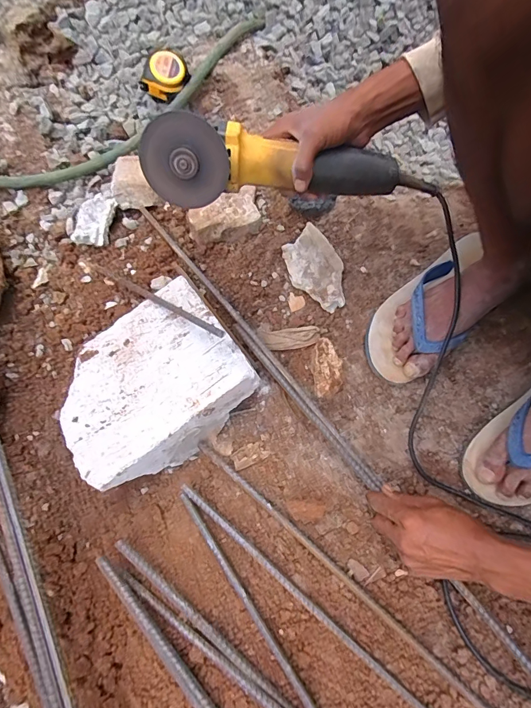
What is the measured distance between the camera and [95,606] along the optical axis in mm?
479

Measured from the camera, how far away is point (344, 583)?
44.9 cm

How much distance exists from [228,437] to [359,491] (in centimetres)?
19.5

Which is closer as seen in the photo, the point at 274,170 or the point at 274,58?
the point at 274,170

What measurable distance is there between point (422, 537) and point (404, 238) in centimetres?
45.8

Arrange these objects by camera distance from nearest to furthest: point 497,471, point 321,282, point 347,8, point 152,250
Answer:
point 497,471 → point 321,282 → point 152,250 → point 347,8

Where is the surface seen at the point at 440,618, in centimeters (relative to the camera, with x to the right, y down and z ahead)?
(20.6, 31.0, 43.1)

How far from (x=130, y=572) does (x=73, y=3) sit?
994mm

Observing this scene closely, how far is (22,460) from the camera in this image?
1.905ft

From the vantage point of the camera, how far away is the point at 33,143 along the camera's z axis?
71.8 cm

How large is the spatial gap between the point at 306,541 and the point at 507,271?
1.354 feet

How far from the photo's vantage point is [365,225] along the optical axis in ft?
2.075

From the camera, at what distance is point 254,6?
83.9 cm

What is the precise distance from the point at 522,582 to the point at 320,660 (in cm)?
22.8

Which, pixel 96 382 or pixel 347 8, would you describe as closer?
pixel 96 382

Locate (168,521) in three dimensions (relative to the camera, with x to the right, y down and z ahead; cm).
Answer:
(-12.2, 21.4, 49.4)

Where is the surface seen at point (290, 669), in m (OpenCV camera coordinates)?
(0.027, 0.331, 0.394)

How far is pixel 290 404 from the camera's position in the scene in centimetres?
55.8

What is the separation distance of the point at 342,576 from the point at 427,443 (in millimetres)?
208

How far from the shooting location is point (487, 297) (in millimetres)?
486

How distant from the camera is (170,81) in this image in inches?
28.30

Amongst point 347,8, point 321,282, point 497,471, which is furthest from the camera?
point 347,8

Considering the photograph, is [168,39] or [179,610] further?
[168,39]
